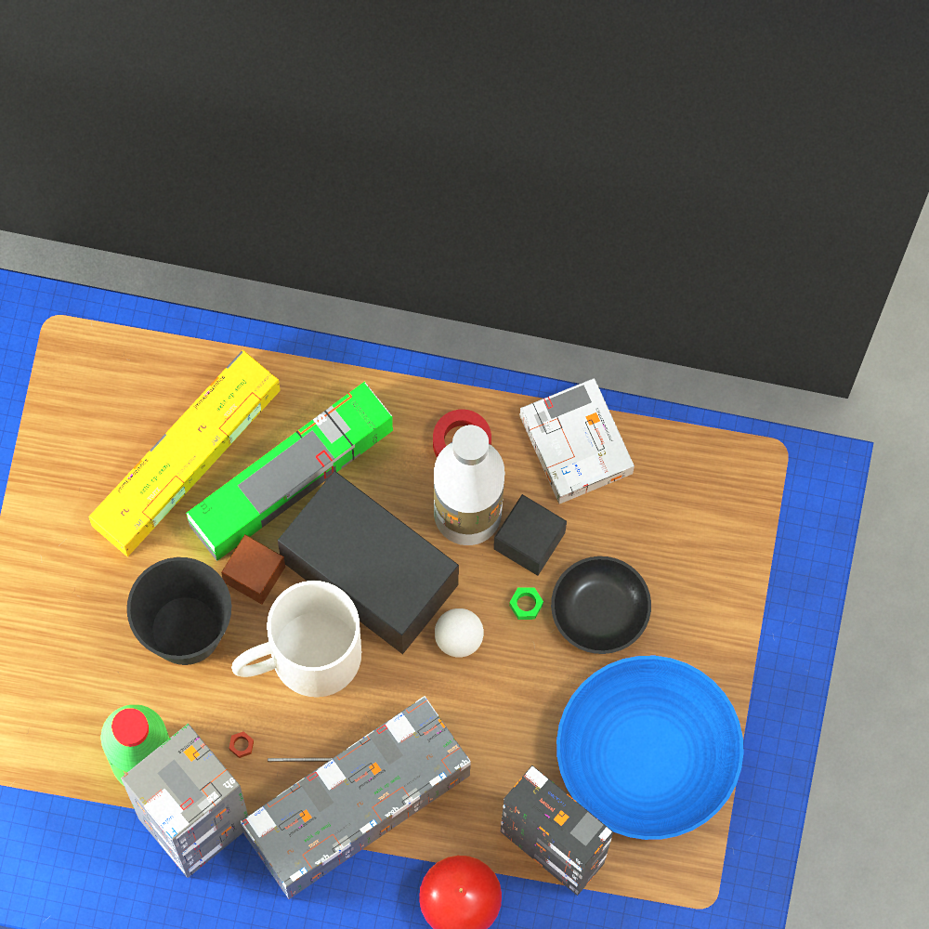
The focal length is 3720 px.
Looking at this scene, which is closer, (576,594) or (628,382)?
(576,594)

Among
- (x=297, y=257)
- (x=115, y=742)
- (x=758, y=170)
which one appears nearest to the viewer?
(x=115, y=742)

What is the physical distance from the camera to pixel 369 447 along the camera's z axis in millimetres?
3298

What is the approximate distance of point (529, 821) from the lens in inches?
120.33

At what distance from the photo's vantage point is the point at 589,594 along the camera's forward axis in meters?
3.265

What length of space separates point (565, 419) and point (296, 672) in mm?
341

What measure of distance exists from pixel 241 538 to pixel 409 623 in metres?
0.184

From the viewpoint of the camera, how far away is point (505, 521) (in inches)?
127.48

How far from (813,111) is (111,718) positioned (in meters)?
0.813

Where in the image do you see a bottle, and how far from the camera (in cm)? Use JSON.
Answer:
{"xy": [131, 737], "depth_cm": 307.6}

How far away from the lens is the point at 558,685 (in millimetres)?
3247

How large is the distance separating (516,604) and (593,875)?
0.247 metres

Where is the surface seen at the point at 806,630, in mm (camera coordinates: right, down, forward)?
(300, 146, 3263)

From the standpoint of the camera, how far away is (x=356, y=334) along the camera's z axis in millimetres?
4068

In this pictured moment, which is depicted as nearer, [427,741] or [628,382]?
[427,741]

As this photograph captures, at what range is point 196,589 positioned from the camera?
3.239m

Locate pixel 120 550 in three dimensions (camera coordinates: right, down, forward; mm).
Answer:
(-303, 76, 3273)

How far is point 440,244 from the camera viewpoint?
150.92 inches
